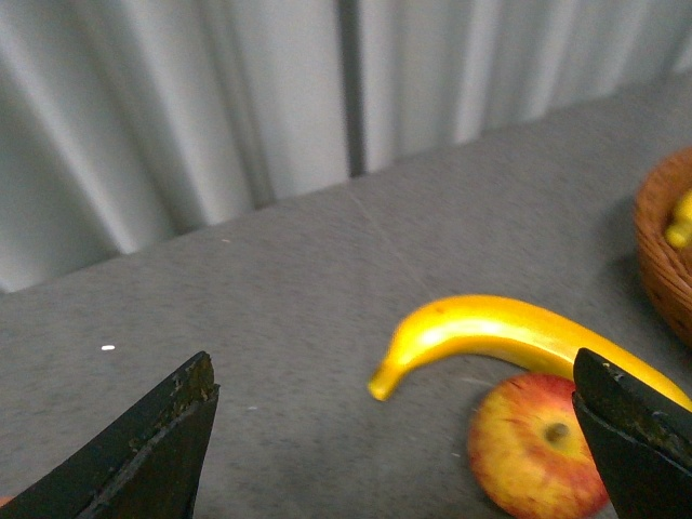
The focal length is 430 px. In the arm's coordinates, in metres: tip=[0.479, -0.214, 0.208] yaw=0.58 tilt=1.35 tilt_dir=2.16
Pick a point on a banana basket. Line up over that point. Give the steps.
Banana basket: pixel (664, 265)
Spot straight below the gripper: below the picture
Error right in the picture ≈ 0.200 m
Error up in the picture ≈ 0.152 m
Picture right, in the arm's axes = (cos(yaw), sin(yaw)) = (cos(0.58), sin(0.58)) = (0.836, 0.548)
Picture up, in the arm's axes = (-sin(yaw), cos(yaw)) = (-0.548, 0.836)
Move = error right × picture right + error up × picture up = 0.200 × (0.836, 0.548) + 0.152 × (-0.548, 0.836) = (0.084, 0.237) m
Target = tip + move = (0.479, -0.214) + (0.084, 0.237) = (0.563, 0.023) m
Length of the move = √(0.084² + 0.237²) = 0.251 m
Lined up to begin with (within 0.02 m)? 0.251 ≥ 0.02, so no
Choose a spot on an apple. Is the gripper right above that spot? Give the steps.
Apple: pixel (532, 462)
Spot straight below the gripper: below the picture
Error right in the picture ≈ 0.072 m
Error up in the picture ≈ 0.024 m
Picture right, in the arm's axes = (cos(yaw), sin(yaw)) = (cos(0.58), sin(0.58)) = (0.836, 0.548)
Picture up, in the arm's axes = (-sin(yaw), cos(yaw)) = (-0.548, 0.836)
Move = error right × picture right + error up × picture up = 0.072 × (0.836, 0.548) + 0.024 × (-0.548, 0.836) = (0.047, 0.060) m
Target = tip + move = (0.479, -0.214) + (0.047, 0.060) = (0.526, -0.154) m
Length of the move = √(0.047² + 0.060²) = 0.076 m
Lined up (within 0.02 m)? 0.076 ≥ 0.02, so no
